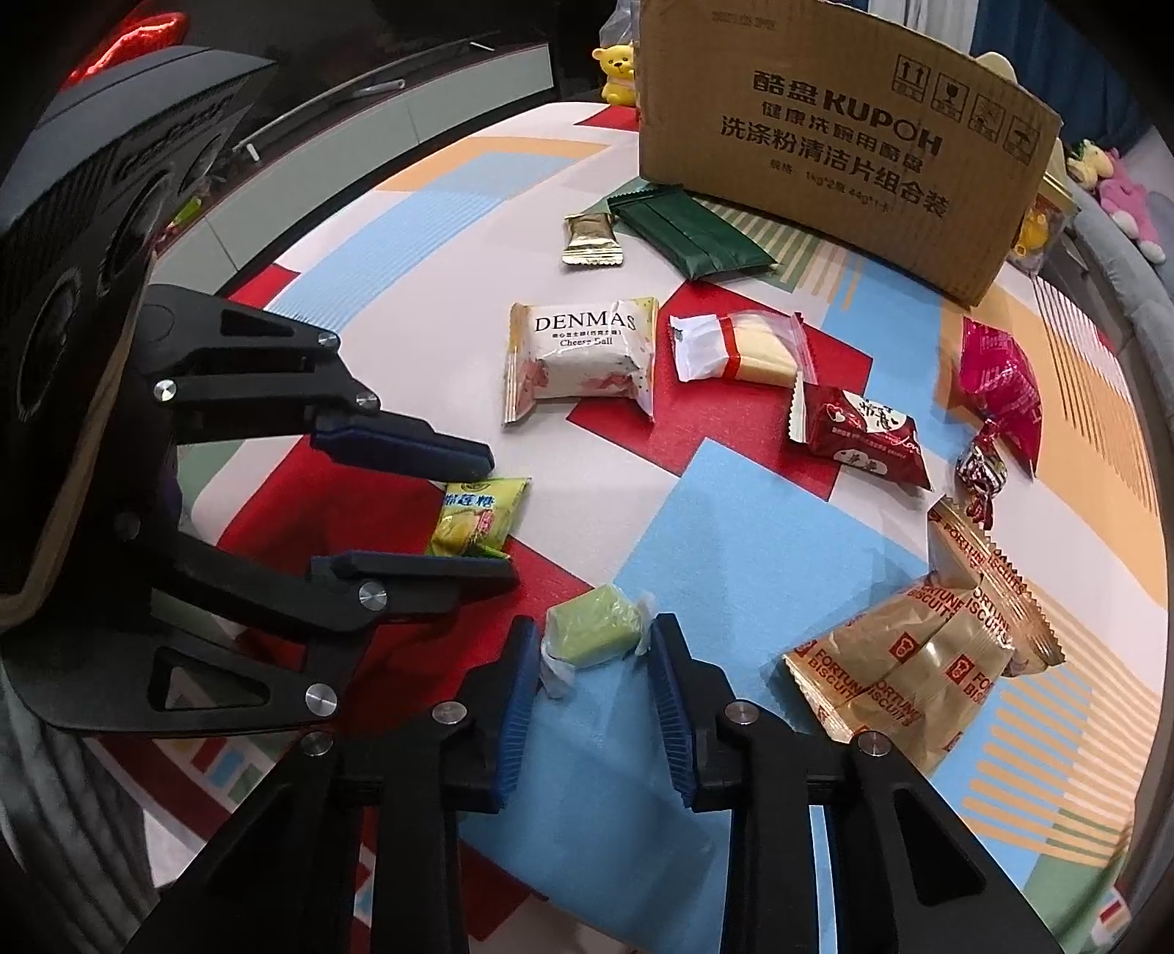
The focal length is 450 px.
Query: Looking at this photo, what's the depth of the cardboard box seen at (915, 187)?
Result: 14.8 cm
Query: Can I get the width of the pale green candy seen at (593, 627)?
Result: 2.7 cm
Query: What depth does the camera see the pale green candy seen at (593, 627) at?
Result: 12.0 cm
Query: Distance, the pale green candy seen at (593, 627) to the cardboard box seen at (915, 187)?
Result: 26.6 cm
